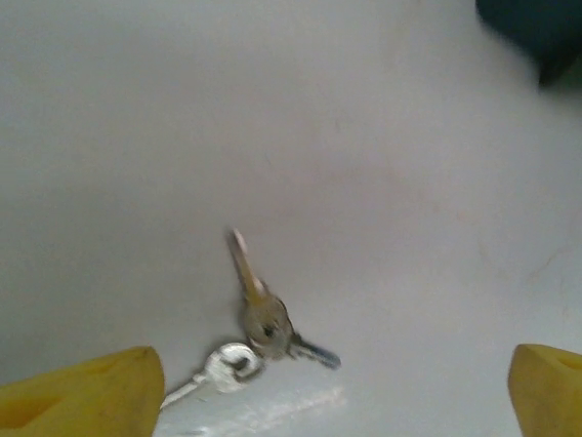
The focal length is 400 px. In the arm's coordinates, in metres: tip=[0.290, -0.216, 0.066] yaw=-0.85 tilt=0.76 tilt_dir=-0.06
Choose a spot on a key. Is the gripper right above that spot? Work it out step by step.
Key: at (261, 324)
Going straight down, the gripper lands at: (257, 326)
Offset right in the image ≈ 0.001 m
Offset up in the image ≈ 0.001 m
Image right, in the arm's axes = (cos(yaw), sin(yaw)) = (cos(-0.85), sin(-0.85)) = (0.660, -0.751)
Image up, in the arm's axes = (-sin(yaw), cos(yaw)) = (0.751, 0.660)
Move = offset right × image right + offset up × image up = 0.001 × (0.660, -0.751) + 0.001 × (0.751, 0.660) = (0.001, 0.000) m
Target = tip + move = (0.290, -0.216) + (0.001, 0.000) = (0.291, -0.216) m
Distance to move = √(0.001² + 0.000²) = 0.001 m
Lined up (within 0.02 m)? 0.001 < 0.02, so yes
